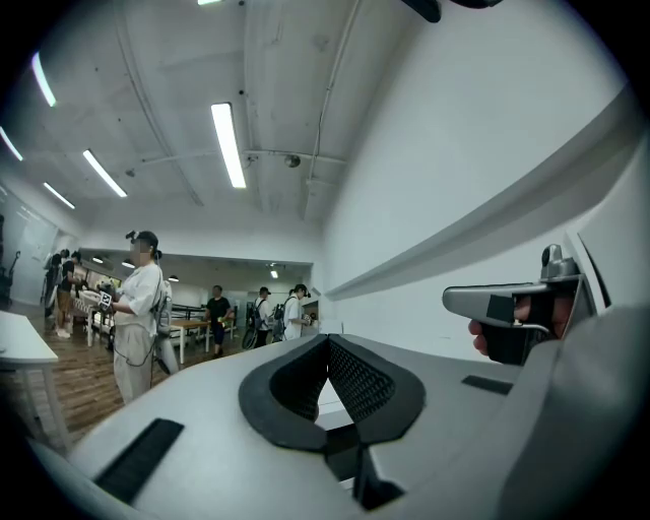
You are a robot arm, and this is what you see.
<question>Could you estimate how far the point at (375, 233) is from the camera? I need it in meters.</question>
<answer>approx. 1.158 m</answer>
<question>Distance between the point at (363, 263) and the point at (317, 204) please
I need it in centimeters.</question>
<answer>approx. 184.6 cm</answer>
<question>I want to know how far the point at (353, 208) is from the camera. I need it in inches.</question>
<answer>approx. 63.2 in</answer>
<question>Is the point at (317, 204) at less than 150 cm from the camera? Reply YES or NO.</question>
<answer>NO</answer>
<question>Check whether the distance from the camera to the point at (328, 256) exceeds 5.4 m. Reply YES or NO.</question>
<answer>NO</answer>
